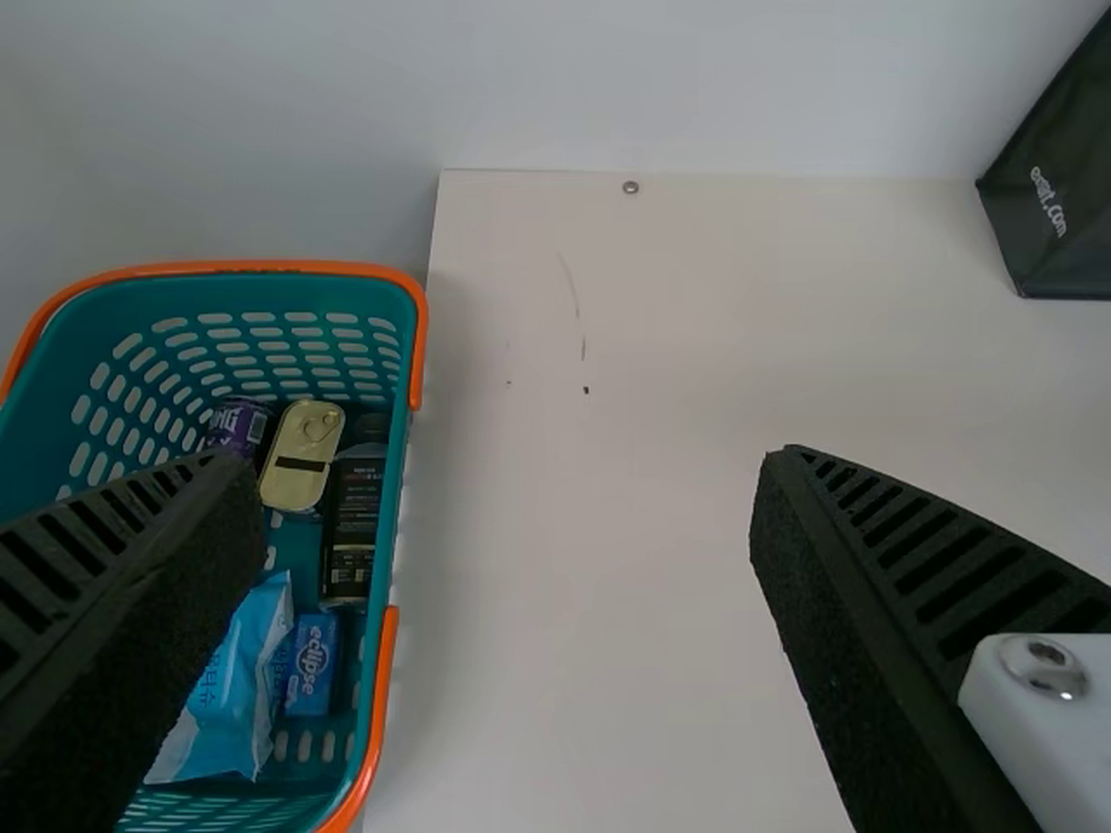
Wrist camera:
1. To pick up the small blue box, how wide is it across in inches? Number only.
1.4
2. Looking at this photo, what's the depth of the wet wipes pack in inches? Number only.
19.1
